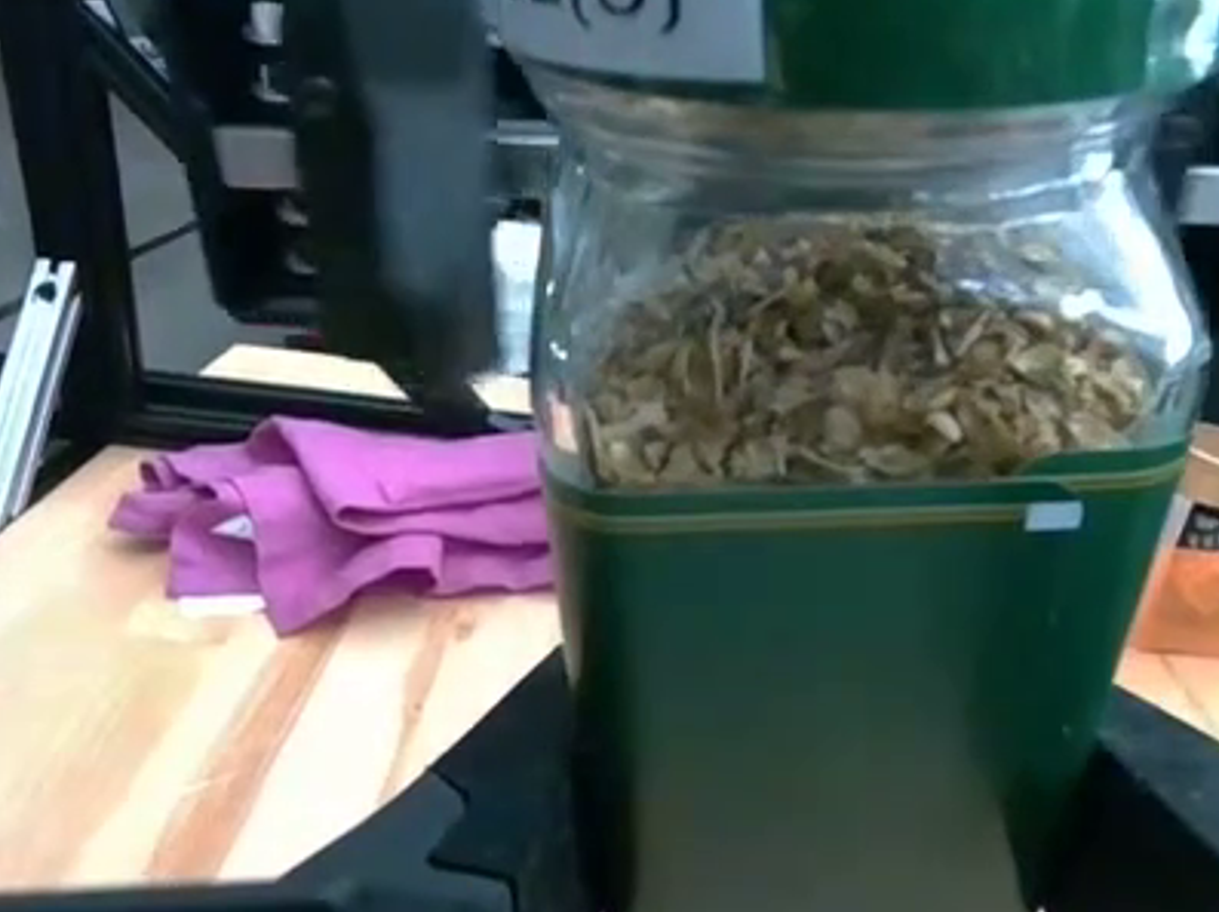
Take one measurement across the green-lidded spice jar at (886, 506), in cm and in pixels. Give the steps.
Physical size ≈ 4.2 cm
Edges: (551, 506), (1165, 506)
Size in the image = 1165 - 551 = 614 px
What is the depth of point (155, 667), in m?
0.415
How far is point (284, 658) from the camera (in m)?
0.434
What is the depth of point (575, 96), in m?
0.060
